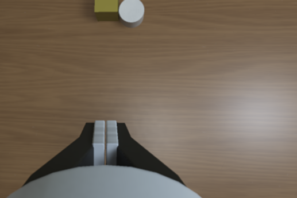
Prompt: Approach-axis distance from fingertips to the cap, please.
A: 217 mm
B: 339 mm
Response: B: 339 mm

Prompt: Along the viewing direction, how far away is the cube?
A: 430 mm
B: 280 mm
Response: A: 430 mm

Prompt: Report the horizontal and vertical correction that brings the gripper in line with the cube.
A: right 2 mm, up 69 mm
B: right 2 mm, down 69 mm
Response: A: right 2 mm, up 69 mm

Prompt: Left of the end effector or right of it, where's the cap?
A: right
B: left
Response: A: right

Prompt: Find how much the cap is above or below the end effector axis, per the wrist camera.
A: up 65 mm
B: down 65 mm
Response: A: up 65 mm

